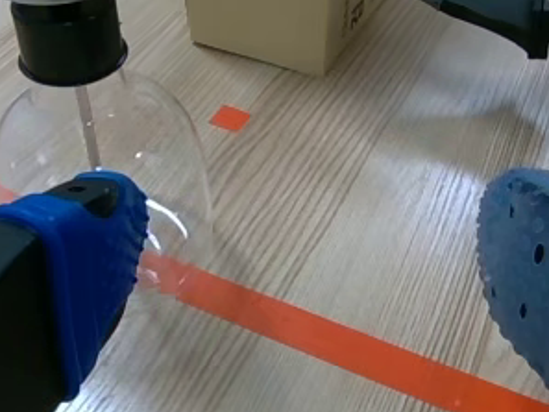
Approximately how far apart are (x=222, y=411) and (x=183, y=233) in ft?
0.257

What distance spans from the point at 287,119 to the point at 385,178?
0.236 ft

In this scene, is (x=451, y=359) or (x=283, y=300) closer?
(x=451, y=359)

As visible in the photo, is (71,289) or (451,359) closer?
(71,289)

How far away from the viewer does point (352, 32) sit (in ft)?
1.529

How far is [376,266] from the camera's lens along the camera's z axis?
0.343 metres

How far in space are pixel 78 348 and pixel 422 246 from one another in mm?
257

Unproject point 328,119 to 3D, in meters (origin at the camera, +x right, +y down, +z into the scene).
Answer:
(0.031, -0.050, 0.420)

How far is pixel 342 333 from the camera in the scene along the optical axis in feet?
1.040

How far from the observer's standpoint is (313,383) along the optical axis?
0.301 metres

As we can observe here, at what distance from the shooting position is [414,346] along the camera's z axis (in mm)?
312

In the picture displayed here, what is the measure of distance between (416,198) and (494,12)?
114mm

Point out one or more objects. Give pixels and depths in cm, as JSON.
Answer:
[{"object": "electroscope", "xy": [67, 69], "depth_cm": 25.1}]

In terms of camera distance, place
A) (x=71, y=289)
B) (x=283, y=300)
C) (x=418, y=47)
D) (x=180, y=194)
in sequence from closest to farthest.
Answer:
(x=71, y=289) < (x=180, y=194) < (x=283, y=300) < (x=418, y=47)

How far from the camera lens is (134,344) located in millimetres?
315

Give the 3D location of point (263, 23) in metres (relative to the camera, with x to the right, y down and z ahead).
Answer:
(-0.007, -0.112, 0.440)

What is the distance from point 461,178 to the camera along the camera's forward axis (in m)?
0.383

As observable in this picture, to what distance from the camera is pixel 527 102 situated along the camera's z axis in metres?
0.427
